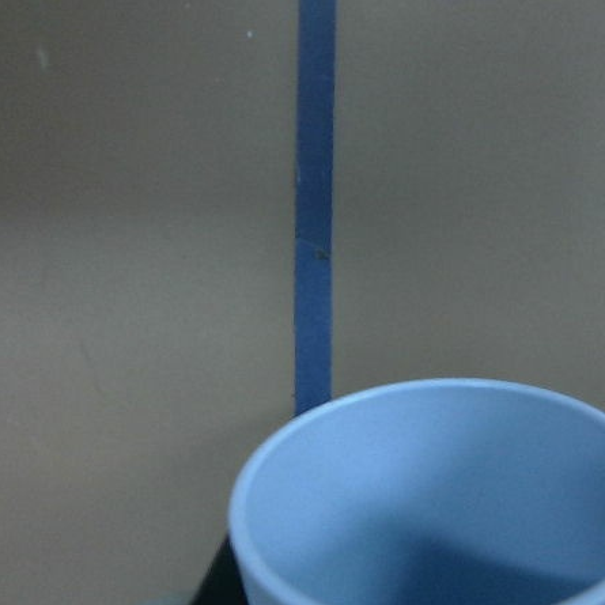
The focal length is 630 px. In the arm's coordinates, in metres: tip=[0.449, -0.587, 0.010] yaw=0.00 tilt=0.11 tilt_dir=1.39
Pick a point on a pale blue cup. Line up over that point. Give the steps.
Pale blue cup: pixel (422, 503)
Where the gripper would land: (437, 531)
Offset right in the picture ≈ -0.004 m
Offset up in the picture ≈ 0.007 m
Picture right, in the arm's axes = (cos(yaw), sin(yaw)) = (cos(0.00), sin(0.00)) = (1.000, 0.000)
Picture up, in the arm's axes = (-sin(yaw), cos(yaw)) = (0.000, 1.000)
Move = offset right · picture right + offset up · picture up = -0.004 · (1.000, 0.000) + 0.007 · (0.000, 1.000) = (-0.004, 0.007) m
Target = tip + move = (0.449, -0.587) + (-0.004, 0.007) = (0.445, -0.580) m
Distance to move = √((-0.004)² + 0.007²) = 0.008 m
Lined up already (within 0.02 m)? 0.008 < 0.02, so yes
